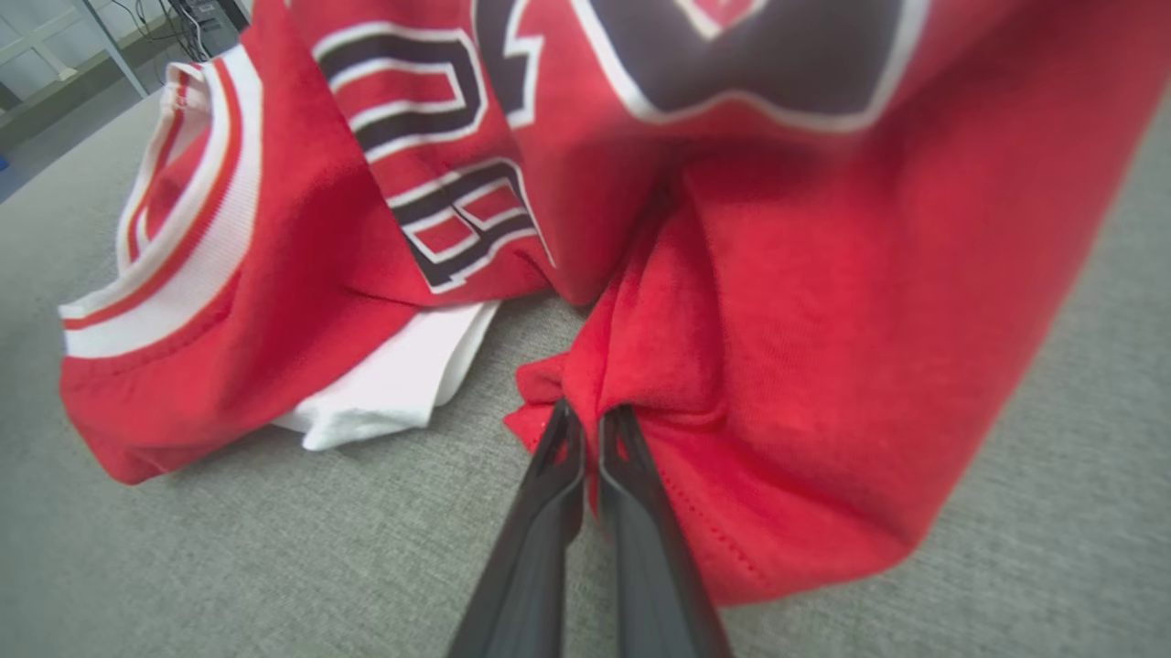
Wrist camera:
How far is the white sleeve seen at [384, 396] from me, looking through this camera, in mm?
Around 115 millimeters

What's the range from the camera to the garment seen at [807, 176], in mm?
Around 69 millimeters

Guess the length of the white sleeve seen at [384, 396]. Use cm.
Around 5.6 centimeters

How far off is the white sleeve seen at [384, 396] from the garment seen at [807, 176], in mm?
Around 104 millimeters

